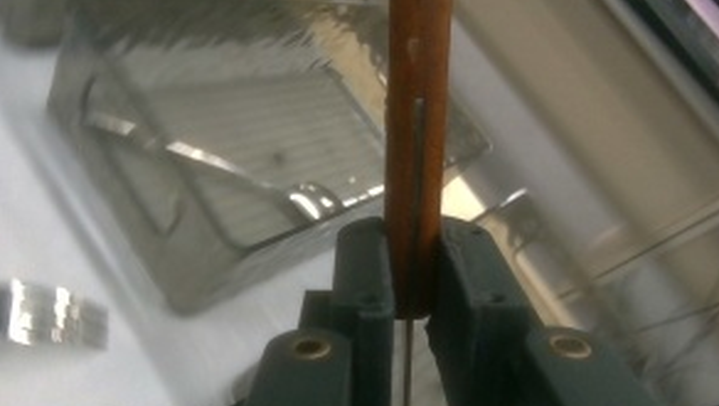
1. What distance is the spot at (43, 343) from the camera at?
0.236 metres
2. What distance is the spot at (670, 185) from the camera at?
1.282 metres
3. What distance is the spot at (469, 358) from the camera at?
0.074 metres
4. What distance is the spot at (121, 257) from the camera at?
0.280 metres
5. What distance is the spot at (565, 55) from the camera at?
1.306 metres
